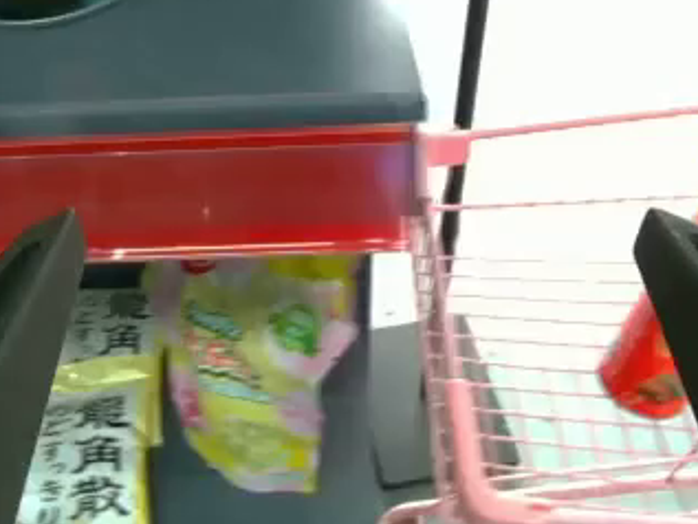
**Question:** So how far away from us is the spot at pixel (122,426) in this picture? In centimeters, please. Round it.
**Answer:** 53 cm

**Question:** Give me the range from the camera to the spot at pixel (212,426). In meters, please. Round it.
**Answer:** 0.49 m

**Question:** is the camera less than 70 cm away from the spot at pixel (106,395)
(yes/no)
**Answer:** yes

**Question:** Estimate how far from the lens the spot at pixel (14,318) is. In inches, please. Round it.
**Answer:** 4 in

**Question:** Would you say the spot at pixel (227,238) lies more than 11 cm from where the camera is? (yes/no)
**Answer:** yes

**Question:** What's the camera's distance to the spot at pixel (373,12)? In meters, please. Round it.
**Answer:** 0.24 m

